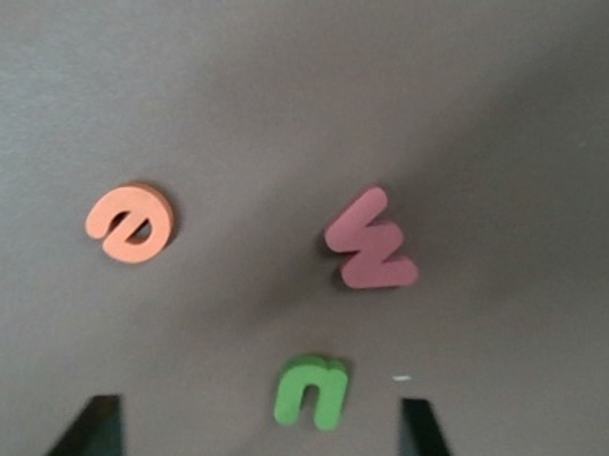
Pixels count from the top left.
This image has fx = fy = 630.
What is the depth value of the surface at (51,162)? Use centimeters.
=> About 20.6 centimeters from the camera.
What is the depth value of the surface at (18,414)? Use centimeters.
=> About 22.8 centimeters from the camera.
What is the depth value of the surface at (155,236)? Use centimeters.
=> About 20.6 centimeters from the camera.
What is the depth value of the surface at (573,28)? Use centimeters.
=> About 20.4 centimeters from the camera.
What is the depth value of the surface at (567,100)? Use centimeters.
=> About 21.0 centimeters from the camera.
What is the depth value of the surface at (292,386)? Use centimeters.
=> About 22.4 centimeters from the camera.
